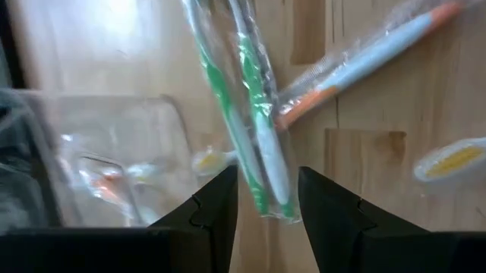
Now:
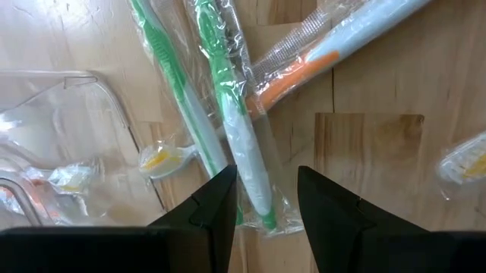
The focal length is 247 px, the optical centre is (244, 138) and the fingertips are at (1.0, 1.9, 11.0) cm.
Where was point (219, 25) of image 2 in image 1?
[257, 66]
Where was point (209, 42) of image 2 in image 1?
[249, 77]
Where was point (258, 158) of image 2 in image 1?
[280, 161]
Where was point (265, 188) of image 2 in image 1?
[285, 183]
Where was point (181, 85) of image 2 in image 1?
[228, 106]
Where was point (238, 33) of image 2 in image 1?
[269, 72]
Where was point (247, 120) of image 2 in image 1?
[273, 132]
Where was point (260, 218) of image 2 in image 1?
[281, 205]
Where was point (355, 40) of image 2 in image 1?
[348, 78]
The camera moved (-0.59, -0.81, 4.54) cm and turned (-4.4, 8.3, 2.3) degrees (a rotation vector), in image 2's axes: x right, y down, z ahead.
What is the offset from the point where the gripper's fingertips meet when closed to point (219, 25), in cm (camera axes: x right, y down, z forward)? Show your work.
Match in image 1: (257, 66)
Lens distortion: small
Without the rotation = (257, 66) rotated by (4.4, -8.3, -2.3) degrees = (218, 45)
Disparity in y = 45 - 25 = 20 px
Pixels from centre = 45 - 138 = -93 px
Depth = (focal length · move down - pixels from centre · move ahead) / disparity = (247 · (-0.81) - (-93) · 4.54) / 20 = (-200.07 - (-422.22)) / 20 = 222.15 / 20 = 11.1 cm
Right of the camera = (x - centre x) · depth / focal length = (219 - 244) · 11.1 / 247 = -1.1 cm
Down from the camera = (y - centre y) · depth / focal length = (25 - 138) · 11.1 / 247 = -5.1 cm
Offset = (right, down, depth) - fingertips = (-1.1, -5.1, 11.1) - (1.0, 1.9, 11.0) = (-2.1, -7.0, 0.1) cm
Between the fingers? no
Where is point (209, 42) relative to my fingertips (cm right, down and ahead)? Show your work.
Match in image 1: (249, 77)
Lens distortion: small, but the shift is too small to rely on once the turn is undone
Depth by eye ≈ 11.2 cm
Right of the camera = (x - centre x) · depth / focal length = (209 - 244) · 11.2 / 247 = -1.6 cm
Down from the camera = (y - centre y) · depth / focal length = (42 - 138) · 11.2 / 247 = -4.4 cm
Offset = (right, down, depth) - fingertips = (-1.6, -4.4, 11.2) - (1.0, 1.9, 11.0) = (-2.6, -6.3, 0.2) cm
Between the fingers? no
